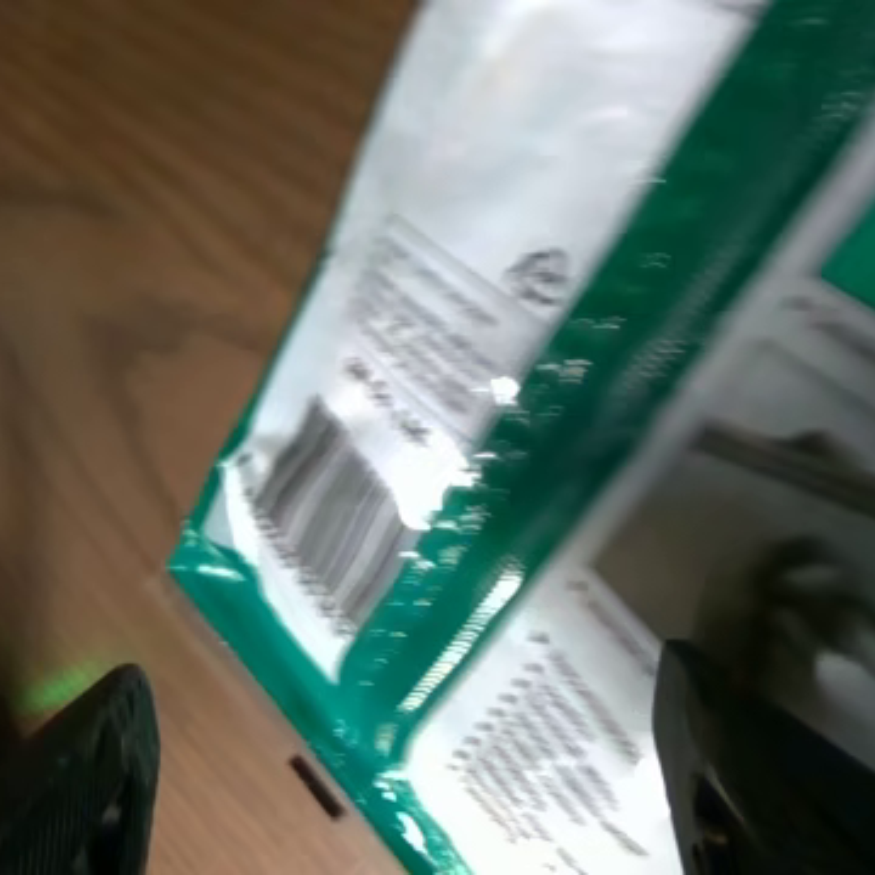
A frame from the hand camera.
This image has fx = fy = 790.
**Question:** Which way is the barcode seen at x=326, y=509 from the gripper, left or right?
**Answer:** left

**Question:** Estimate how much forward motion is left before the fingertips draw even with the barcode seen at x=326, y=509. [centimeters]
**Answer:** 6.3

